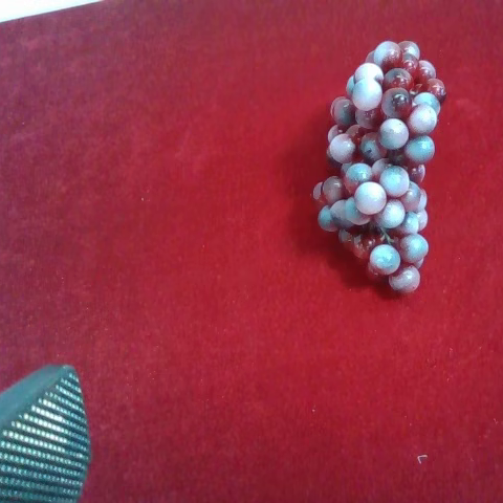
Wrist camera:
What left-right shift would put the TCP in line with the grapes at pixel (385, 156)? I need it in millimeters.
About 34 mm to the right.
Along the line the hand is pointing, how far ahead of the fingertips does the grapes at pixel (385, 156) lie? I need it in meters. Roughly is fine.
Around 0.28 m forward.
